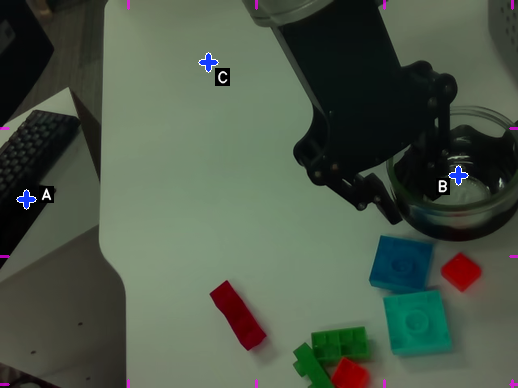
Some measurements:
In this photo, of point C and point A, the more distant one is point A.
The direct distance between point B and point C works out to 277 millimeters.
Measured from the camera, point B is 321 millimeters away.
